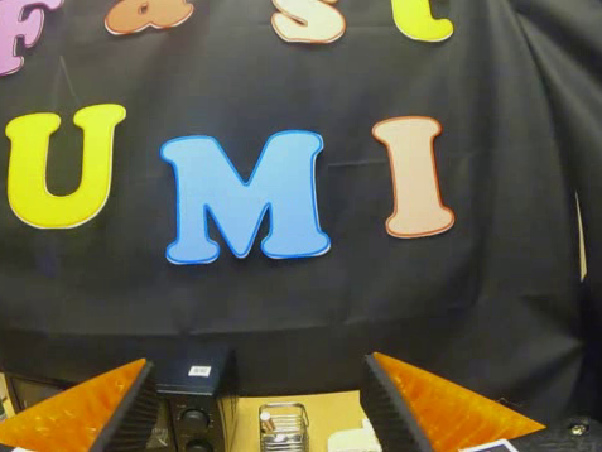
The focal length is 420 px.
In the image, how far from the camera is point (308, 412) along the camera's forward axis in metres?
0.721

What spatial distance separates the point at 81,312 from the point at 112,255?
0.172 m

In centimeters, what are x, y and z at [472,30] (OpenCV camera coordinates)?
(48.8, -58.2, 91.1)

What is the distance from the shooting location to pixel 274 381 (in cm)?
82.1

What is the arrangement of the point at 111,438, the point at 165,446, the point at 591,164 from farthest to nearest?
the point at 591,164
the point at 165,446
the point at 111,438

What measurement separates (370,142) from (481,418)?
2.694 feet

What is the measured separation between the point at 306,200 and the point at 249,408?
50.5cm

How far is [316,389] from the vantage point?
0.829 m

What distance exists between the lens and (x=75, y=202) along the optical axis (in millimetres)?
790

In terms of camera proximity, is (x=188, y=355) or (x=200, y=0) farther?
(x=200, y=0)

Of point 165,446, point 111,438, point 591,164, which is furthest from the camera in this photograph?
point 591,164

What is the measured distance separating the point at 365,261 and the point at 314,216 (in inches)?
6.09

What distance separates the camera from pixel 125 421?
0.101 meters

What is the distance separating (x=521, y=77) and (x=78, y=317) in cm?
127.1

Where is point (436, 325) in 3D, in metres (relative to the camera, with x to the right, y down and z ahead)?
(0.309, 0.256, 0.858)

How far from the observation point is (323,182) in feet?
2.801

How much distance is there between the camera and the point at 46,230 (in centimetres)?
78.6

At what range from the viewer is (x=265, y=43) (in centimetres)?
85.8

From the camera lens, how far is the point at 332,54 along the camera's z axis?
0.873 meters

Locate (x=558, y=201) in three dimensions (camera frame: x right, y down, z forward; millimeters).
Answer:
(648, -54, 862)

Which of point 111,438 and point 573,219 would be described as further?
point 573,219

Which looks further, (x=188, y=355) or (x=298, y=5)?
(x=298, y=5)

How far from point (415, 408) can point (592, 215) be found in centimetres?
95.1
